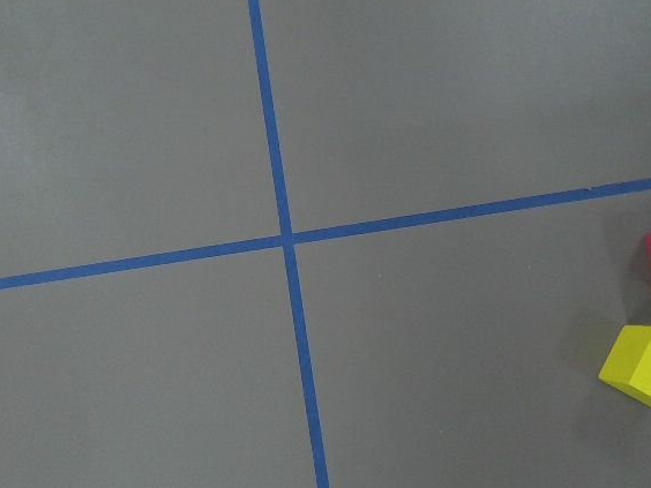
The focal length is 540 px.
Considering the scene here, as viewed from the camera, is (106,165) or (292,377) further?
(106,165)

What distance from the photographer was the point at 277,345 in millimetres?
471

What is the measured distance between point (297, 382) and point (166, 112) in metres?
0.28

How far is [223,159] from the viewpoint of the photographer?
19.73 inches

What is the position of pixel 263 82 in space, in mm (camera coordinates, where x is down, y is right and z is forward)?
(-155, -59, 512)

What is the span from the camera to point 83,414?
466mm

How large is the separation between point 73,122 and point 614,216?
20.10 inches

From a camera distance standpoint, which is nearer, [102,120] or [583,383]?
[583,383]

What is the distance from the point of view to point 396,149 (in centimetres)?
50.0

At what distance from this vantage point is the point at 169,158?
50.3 centimetres

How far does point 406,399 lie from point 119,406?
25.2cm

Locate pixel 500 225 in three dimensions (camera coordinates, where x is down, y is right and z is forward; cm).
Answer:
(-1.7, 15.7, 48.5)

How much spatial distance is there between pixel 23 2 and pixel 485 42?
45.9 centimetres

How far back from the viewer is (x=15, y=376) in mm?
472

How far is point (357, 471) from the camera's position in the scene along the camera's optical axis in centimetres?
45.4

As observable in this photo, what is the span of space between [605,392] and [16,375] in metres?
0.52

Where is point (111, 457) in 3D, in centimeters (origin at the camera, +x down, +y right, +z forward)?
(18.6, -18.7, 46.0)

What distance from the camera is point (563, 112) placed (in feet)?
1.65

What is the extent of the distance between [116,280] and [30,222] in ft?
0.34

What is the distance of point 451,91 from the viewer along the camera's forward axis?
20.01 inches

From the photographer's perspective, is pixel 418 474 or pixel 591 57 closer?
pixel 418 474
